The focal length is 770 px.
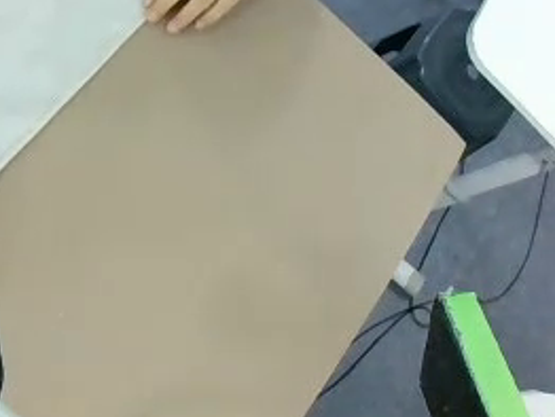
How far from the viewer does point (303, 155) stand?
34.57 inches

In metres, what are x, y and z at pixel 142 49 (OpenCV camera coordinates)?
(-0.146, -0.172, 0.815)

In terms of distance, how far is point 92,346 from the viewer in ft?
2.41

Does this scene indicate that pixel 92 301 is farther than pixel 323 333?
No

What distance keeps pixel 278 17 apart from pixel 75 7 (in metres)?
0.25

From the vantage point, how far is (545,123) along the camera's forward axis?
3.542 ft

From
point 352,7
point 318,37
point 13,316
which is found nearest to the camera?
point 13,316

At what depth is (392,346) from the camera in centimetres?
193.4

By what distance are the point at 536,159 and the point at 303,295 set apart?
2.084ft

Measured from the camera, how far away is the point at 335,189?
2.912 ft

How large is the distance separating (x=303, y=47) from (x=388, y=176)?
0.611 feet

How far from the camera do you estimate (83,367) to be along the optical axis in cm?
72.8

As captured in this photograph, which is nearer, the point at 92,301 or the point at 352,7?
the point at 92,301

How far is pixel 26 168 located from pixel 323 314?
1.173ft

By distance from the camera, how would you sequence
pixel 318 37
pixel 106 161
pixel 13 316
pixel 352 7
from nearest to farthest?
pixel 13 316, pixel 106 161, pixel 318 37, pixel 352 7

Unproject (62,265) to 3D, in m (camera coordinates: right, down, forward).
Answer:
(-0.210, 0.059, 0.736)

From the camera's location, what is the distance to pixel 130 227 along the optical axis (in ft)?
2.54

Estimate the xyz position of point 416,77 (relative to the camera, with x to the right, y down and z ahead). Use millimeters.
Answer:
(296, -271, 1590)

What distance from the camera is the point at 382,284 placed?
35.12 inches

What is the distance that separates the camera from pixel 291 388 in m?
0.82

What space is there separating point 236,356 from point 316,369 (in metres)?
0.10

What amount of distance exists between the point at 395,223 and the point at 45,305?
1.379 feet

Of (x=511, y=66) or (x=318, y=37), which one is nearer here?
(x=318, y=37)
